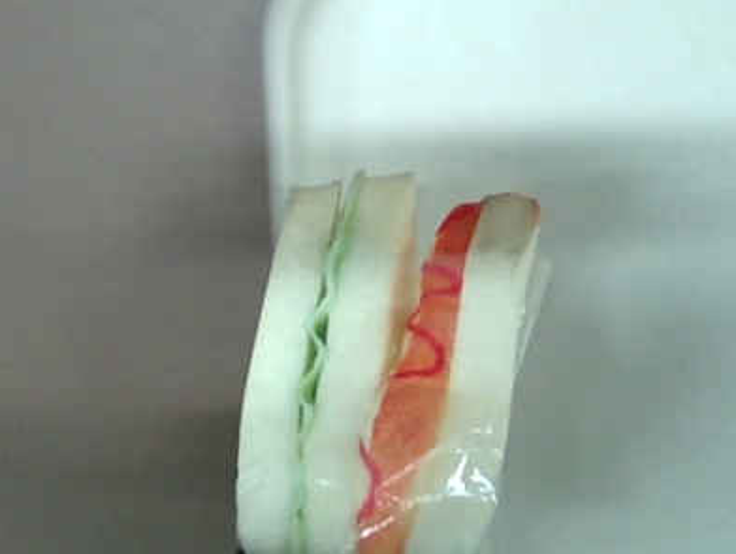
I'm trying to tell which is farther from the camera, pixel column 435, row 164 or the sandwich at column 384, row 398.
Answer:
I think pixel column 435, row 164.
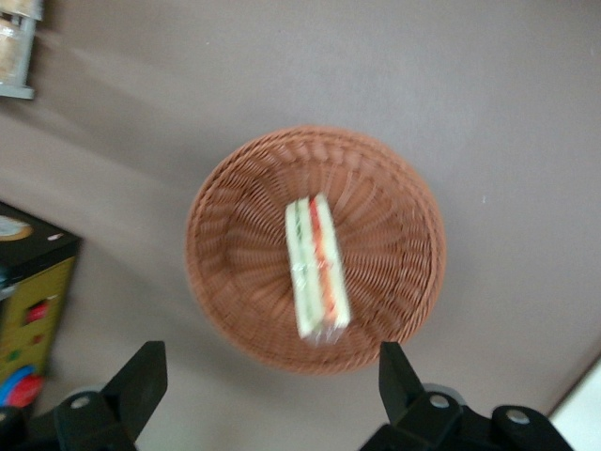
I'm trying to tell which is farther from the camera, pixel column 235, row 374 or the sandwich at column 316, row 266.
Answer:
I think pixel column 235, row 374.
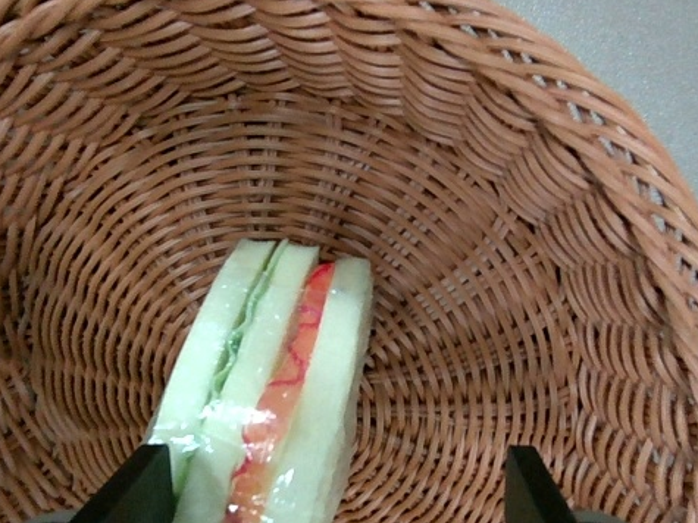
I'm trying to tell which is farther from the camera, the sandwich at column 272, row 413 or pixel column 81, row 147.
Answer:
I think pixel column 81, row 147.
